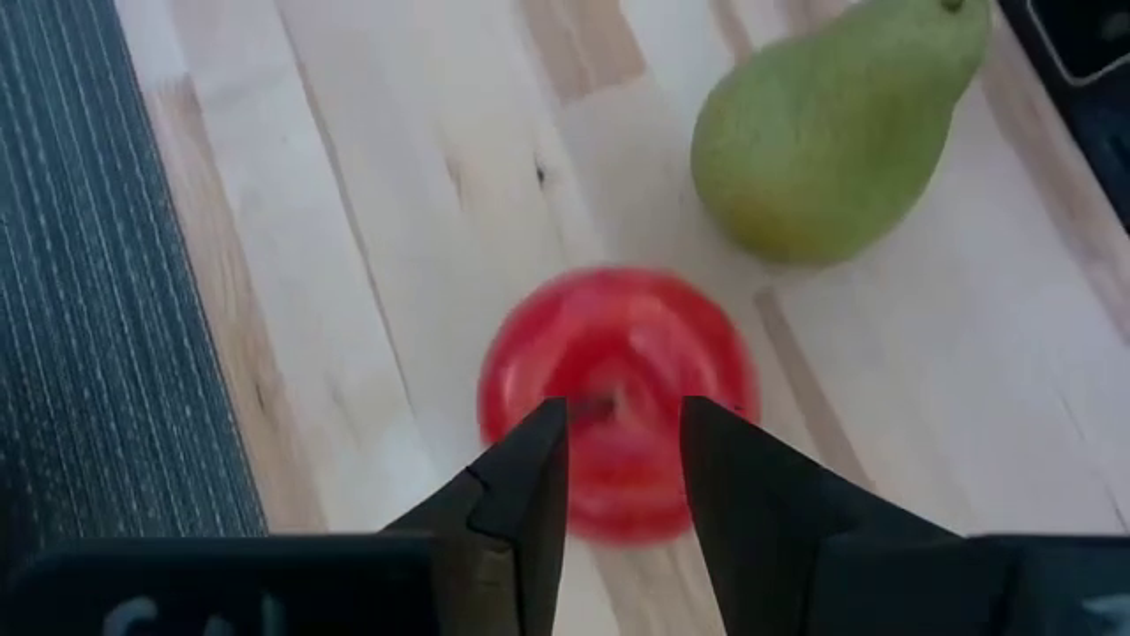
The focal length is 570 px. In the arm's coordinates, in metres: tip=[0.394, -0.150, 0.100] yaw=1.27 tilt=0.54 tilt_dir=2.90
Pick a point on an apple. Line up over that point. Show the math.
Apple: pixel (617, 398)
Going straight down, the gripper lands at: (616, 426)
Offset right in the picture ≈ 0.000 m
Offset up in the picture ≈ 0.007 m
Picture right, in the arm's axes = (cos(yaw), sin(yaw)) = (cos(1.27), sin(1.27)) = (0.296, 0.955)
Picture up, in the arm's axes = (-sin(yaw), cos(yaw)) = (-0.955, 0.296)
Move = offset right · picture right + offset up · picture up = 0.000 · (0.296, 0.955) + 0.007 · (-0.955, 0.296) = (-0.007, 0.002) m
New position = tip + move = (0.394, -0.150) + (-0.007, 0.002) = (0.387, -0.148) m
Distance to move = √((-0.007)² + 0.002²) = 0.007 m
Lined up before moving (within 0.02 m)? 0.007 < 0.02, so yes
